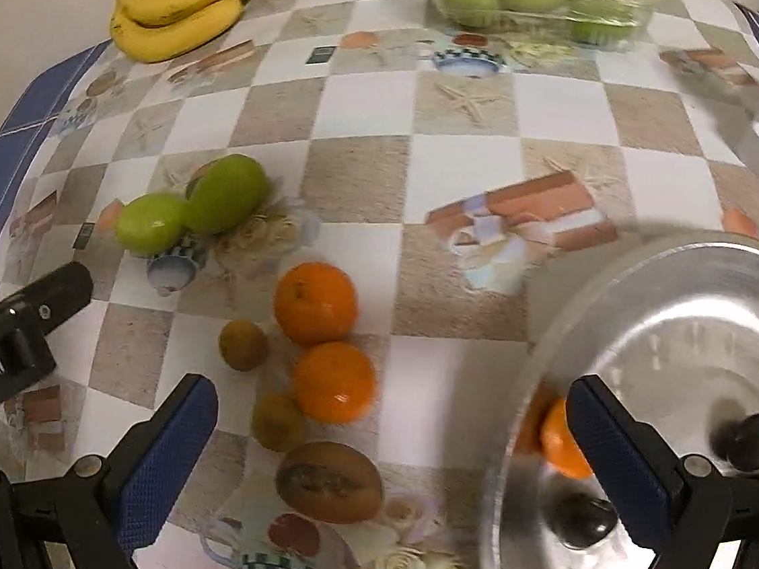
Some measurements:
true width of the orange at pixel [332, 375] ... 1.3 in.
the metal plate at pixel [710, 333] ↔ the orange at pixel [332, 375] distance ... 7.4 in.
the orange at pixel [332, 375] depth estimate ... 6.4 in.
